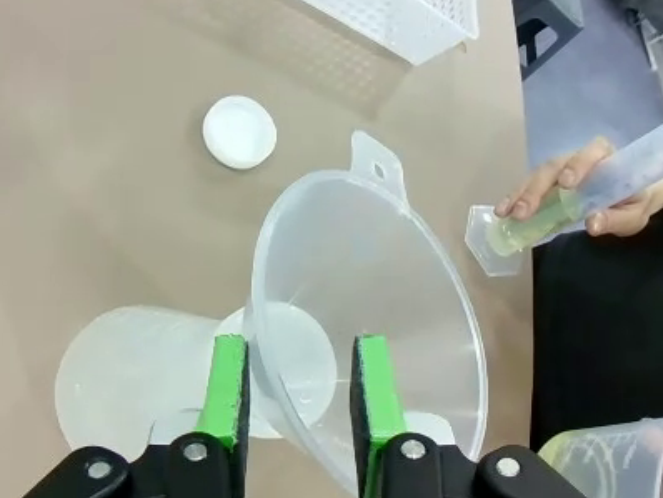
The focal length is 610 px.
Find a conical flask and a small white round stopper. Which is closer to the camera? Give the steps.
Conical flask: pixel (135, 372), depth ≈ 33.9 cm
Small white round stopper: pixel (239, 132), depth ≈ 42.5 cm
Depths: 33.9 < 42.5
Closer to the camera: conical flask
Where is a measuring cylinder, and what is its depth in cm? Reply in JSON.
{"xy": [527, 229], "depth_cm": 47.8}
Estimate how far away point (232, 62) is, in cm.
45.3
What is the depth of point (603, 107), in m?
2.767
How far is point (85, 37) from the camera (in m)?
0.396
